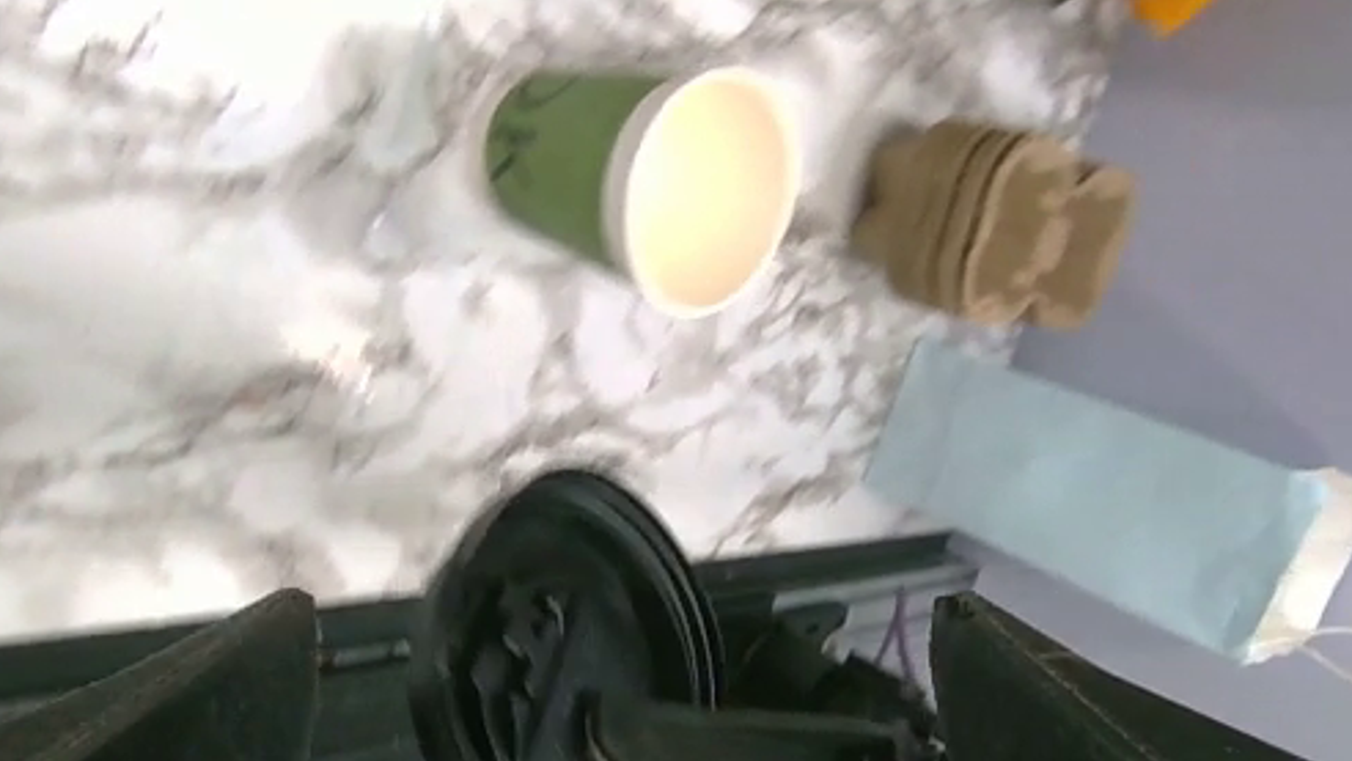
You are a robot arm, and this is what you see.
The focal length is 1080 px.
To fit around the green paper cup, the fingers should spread 7.6 centimeters.
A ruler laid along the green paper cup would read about 11.7 centimeters.
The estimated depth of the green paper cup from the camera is 38.6 centimeters.
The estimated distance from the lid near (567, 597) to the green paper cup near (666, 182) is 19.8 centimeters.
